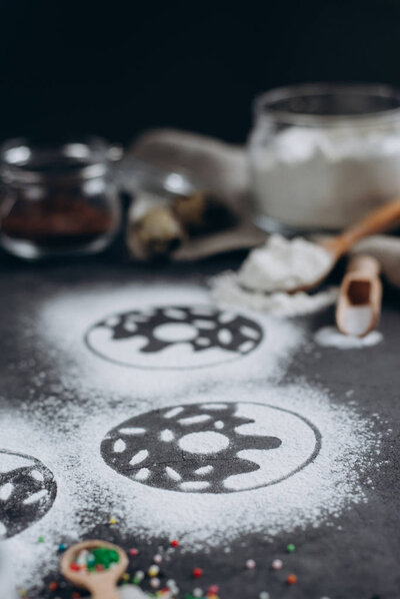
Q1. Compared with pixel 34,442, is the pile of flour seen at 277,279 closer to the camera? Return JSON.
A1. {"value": false}

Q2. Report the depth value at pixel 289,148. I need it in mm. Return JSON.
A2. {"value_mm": 867}

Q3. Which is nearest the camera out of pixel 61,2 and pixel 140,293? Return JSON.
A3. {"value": "pixel 140,293"}

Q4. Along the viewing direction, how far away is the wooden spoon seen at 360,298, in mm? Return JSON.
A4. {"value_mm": 791}

